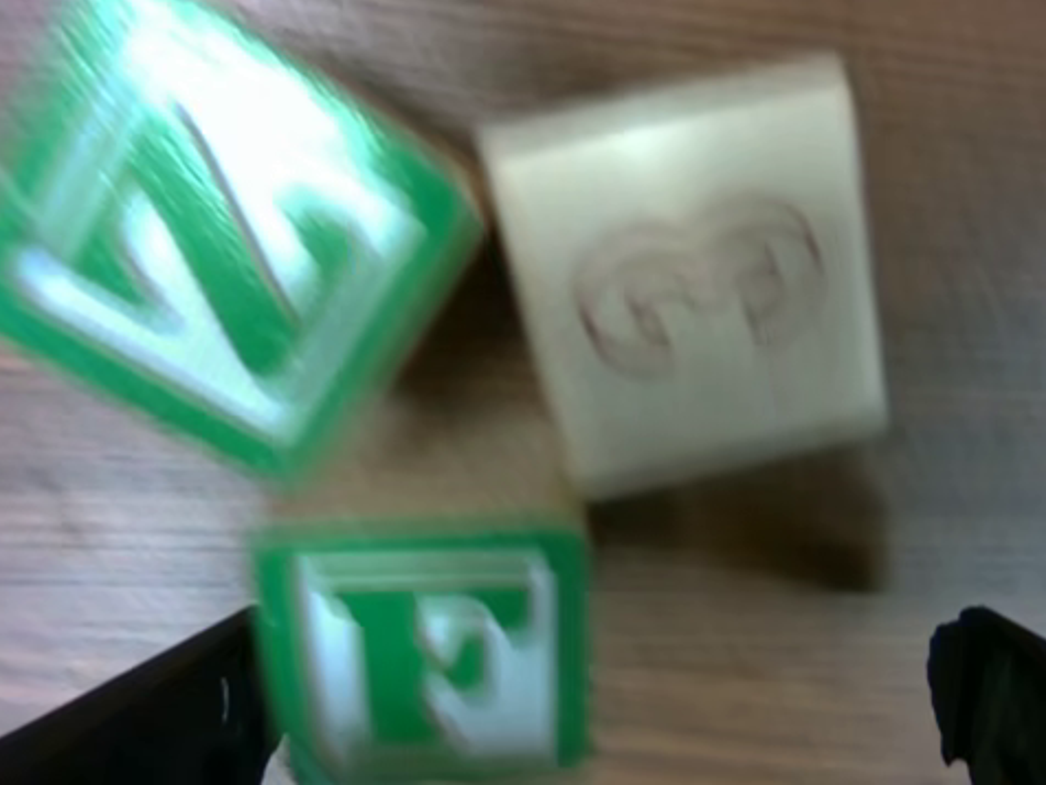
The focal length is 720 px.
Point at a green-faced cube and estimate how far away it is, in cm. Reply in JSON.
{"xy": [220, 231], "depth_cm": 5.3}
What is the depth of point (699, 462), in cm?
6.3
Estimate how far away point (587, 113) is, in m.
0.08
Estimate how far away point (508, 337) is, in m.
0.09
